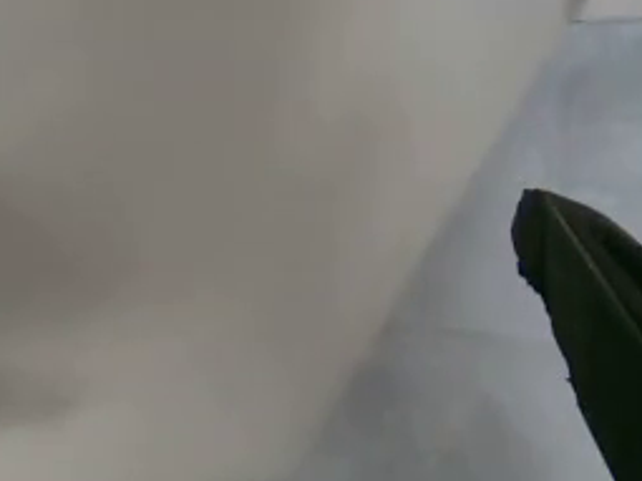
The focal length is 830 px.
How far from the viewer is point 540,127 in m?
0.706

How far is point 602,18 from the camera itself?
0.636m

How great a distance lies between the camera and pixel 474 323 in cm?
68.6

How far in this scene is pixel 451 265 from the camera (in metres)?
0.699

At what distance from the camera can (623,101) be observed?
0.698 metres

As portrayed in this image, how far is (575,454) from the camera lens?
655mm

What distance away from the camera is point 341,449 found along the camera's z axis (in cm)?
68.8

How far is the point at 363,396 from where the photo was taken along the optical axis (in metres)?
0.692
